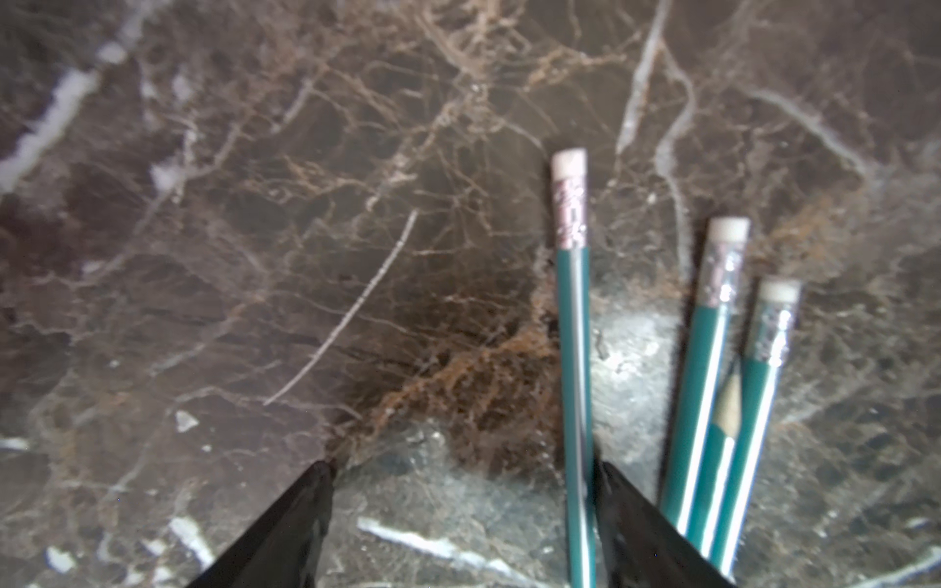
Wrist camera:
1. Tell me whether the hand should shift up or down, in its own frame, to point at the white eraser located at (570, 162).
Go up.
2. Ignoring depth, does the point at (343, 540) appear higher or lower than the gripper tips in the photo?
In the photo, the point at (343, 540) appears lower than the gripper tips.
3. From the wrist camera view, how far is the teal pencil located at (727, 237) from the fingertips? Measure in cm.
8.9 cm in a straight line.
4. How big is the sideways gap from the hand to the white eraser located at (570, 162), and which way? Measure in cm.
2.5 cm to the right.
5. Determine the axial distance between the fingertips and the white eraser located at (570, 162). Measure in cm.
1.6 cm forward.
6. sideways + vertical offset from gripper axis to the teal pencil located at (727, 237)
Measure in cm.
Move 6.1 cm to the right and 6.5 cm up.
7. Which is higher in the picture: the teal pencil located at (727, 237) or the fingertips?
In the picture, the teal pencil located at (727, 237) appears higher than the fingertips.
